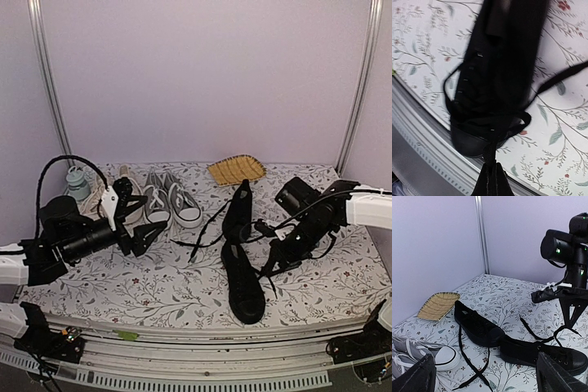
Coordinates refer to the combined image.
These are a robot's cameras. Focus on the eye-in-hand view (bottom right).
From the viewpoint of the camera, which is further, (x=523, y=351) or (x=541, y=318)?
(x=541, y=318)

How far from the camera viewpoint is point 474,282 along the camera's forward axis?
33.27 inches

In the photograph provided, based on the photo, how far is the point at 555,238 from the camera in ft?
0.836

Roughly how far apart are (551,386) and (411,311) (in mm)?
661

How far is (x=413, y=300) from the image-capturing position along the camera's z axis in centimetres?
59.0

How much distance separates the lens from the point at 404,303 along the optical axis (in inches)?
21.61

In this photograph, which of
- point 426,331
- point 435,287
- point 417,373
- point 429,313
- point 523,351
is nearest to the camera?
point 417,373

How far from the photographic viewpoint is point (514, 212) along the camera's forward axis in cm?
68.7

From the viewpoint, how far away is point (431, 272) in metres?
0.644

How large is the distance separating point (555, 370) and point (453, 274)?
2.486 feet

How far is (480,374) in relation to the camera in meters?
0.325

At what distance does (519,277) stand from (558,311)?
1.318 ft

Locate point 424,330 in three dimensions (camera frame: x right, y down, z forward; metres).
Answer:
(-0.260, 0.146, 0.497)

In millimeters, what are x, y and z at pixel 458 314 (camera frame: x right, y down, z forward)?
(-117, 75, 503)

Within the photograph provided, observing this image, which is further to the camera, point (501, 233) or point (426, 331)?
point (501, 233)

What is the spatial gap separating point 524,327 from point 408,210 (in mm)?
671

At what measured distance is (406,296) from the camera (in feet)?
1.828
